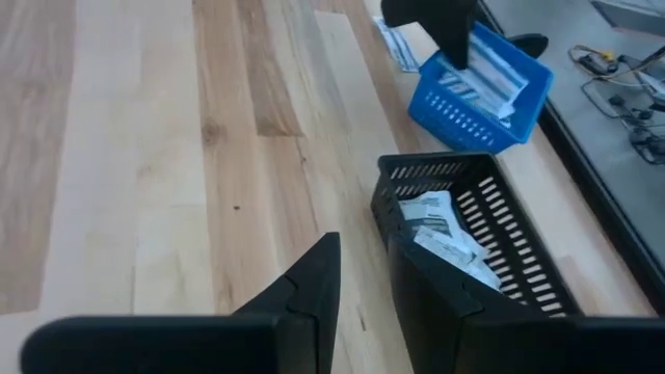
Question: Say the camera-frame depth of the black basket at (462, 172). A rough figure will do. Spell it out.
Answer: two hundred eighty-three millimetres

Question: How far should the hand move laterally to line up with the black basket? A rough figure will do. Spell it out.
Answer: right ninety-nine millimetres

